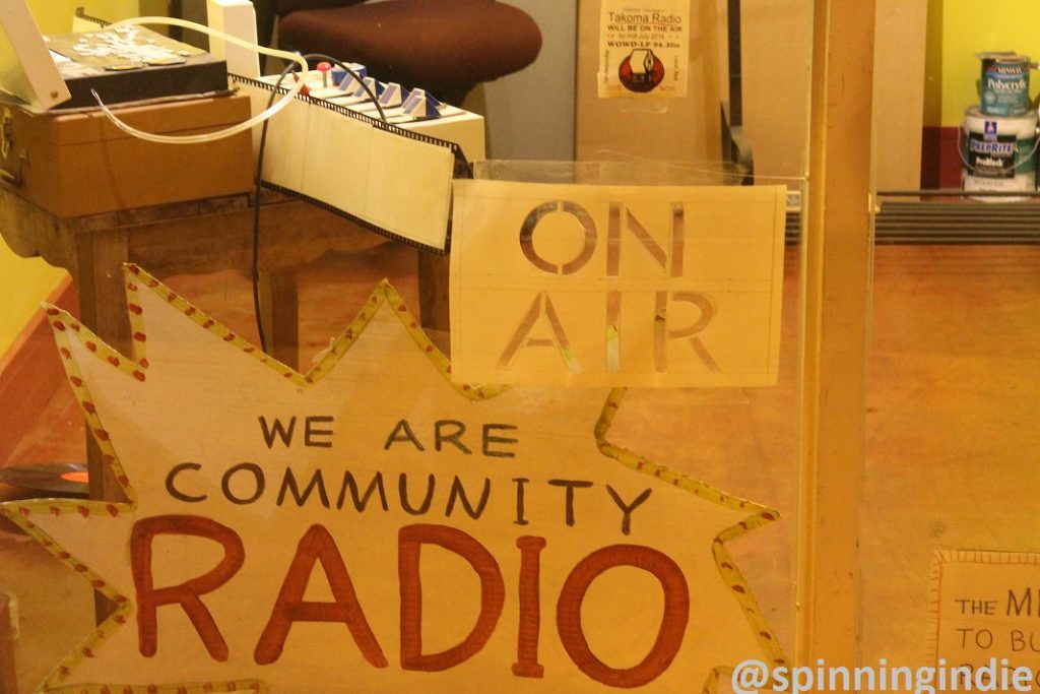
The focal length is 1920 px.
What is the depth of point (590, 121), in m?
2.607
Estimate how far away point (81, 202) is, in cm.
278.0
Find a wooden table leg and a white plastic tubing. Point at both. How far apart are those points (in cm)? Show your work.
Wooden table leg: at (111, 331), depth ≈ 266.8 cm
White plastic tubing: at (215, 133), depth ≈ 282.7 cm
Gap across the image ≈ 31.7 cm
Depth gap = 282.7 − 266.8 = 15.9 cm
Straight-line distance = √(gap across the image² + depth gap²) = √(31.7² + 15.9²) = 35.5 cm
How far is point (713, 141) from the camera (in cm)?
250.1
